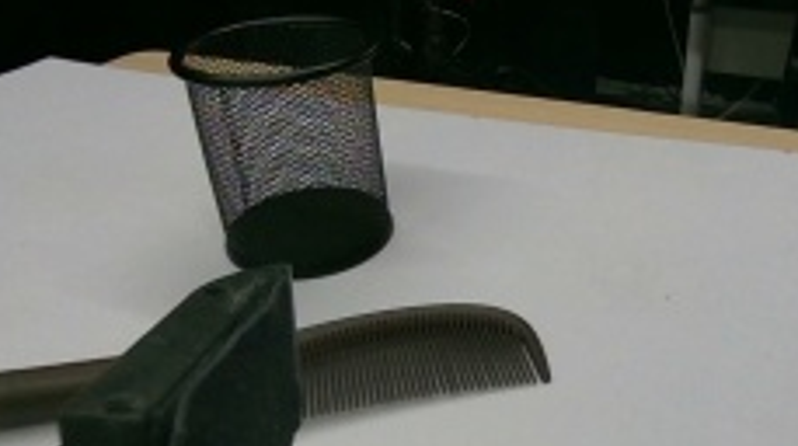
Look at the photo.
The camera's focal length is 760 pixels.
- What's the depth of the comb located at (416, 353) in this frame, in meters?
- It's 0.302 meters away.
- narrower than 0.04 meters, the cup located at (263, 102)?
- no
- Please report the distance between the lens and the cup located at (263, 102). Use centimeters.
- Around 30.5 centimeters.
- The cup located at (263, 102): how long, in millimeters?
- Estimated 125 millimeters.
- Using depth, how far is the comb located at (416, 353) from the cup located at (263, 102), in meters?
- About 0.118 meters, straight-line.
